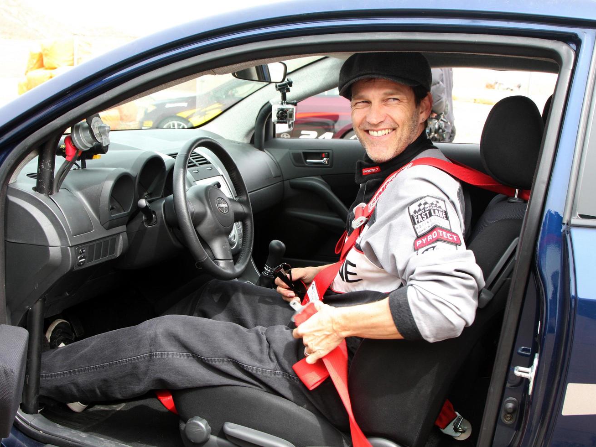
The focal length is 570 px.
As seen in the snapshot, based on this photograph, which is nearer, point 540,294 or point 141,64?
point 540,294

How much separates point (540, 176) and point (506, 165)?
0.30 m

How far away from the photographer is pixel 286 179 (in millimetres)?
3377

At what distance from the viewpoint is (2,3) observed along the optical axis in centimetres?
4933

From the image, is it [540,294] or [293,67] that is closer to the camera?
[540,294]

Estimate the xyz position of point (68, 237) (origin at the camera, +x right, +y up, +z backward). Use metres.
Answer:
(-0.68, -0.04, -1.68)

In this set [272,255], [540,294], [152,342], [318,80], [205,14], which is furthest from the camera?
[318,80]

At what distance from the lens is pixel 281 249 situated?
7.66ft

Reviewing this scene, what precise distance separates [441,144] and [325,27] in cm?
195

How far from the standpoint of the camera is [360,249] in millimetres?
1633

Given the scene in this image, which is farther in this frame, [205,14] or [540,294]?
[205,14]

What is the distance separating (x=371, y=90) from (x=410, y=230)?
2.00 feet

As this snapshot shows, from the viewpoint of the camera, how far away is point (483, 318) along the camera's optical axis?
1.36 m

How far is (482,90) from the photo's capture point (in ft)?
26.6

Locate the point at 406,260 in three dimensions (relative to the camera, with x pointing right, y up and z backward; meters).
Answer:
(0.27, -0.09, -1.39)

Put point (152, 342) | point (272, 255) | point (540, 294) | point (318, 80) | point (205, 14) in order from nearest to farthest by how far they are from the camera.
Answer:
point (540, 294) < point (205, 14) < point (152, 342) < point (272, 255) < point (318, 80)

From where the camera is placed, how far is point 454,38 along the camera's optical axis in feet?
3.96

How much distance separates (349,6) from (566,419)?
966mm

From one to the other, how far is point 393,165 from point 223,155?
0.81 meters

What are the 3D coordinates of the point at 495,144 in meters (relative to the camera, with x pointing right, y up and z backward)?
(0.50, 0.20, -1.45)

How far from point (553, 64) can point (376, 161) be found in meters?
0.59

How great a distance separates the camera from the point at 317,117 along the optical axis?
718 cm

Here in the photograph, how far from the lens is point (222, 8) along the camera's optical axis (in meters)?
1.44
